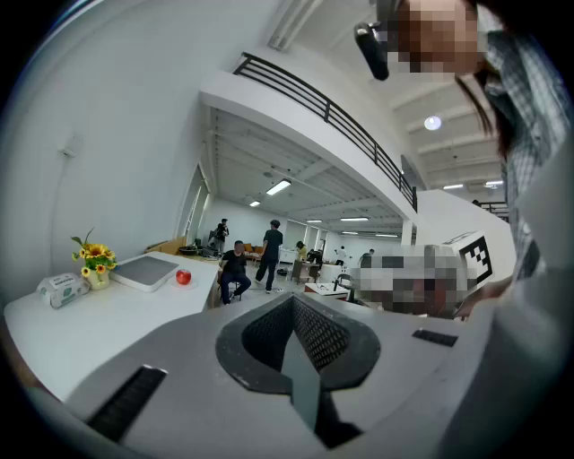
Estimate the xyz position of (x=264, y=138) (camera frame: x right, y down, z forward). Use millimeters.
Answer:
(-415, -1471, 1965)

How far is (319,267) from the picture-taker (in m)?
4.74

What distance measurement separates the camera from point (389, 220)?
429.8cm

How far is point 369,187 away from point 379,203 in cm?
124.0

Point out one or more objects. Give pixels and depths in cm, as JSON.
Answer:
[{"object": "apple", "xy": [183, 277], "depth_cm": 54.7}]

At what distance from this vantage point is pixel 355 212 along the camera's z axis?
4619 millimetres

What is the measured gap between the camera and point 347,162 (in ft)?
5.95

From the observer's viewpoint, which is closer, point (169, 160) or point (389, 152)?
point (169, 160)

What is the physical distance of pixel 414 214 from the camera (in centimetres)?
357.3

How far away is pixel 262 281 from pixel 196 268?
10.534ft

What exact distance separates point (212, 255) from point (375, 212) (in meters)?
4.90

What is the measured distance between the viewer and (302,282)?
4.39 metres

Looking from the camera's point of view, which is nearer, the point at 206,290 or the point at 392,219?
the point at 206,290

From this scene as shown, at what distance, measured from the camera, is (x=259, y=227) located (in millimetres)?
5509

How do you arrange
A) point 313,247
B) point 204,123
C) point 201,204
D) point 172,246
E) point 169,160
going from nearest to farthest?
1. point 169,160
2. point 204,123
3. point 172,246
4. point 201,204
5. point 313,247

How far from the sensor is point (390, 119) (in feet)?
8.47

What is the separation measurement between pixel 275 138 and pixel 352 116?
176.3 cm

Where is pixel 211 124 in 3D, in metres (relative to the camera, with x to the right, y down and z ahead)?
(-1.118, -1.489, 1.493)
